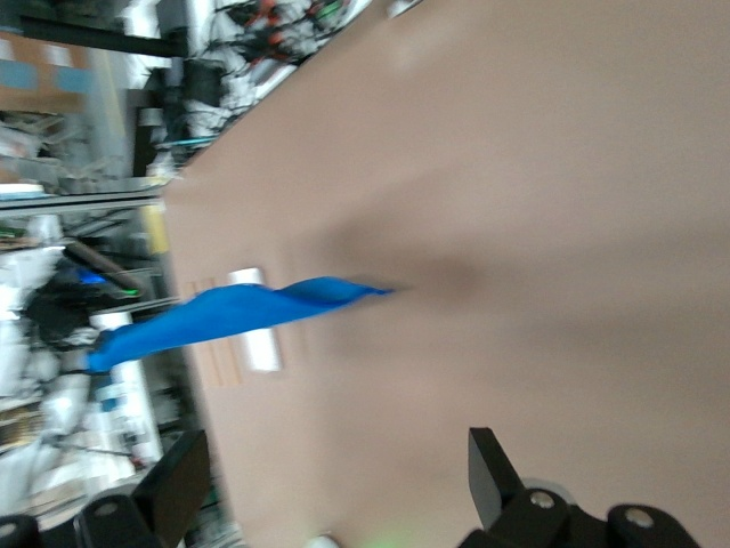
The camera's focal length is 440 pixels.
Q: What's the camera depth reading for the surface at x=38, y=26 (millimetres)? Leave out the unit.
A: 947
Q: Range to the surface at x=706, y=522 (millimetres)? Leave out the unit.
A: 406
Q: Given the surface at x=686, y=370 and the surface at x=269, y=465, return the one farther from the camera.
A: surface at x=269, y=465
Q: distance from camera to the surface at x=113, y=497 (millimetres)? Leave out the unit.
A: 109
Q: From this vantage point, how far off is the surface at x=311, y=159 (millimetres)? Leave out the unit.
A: 774
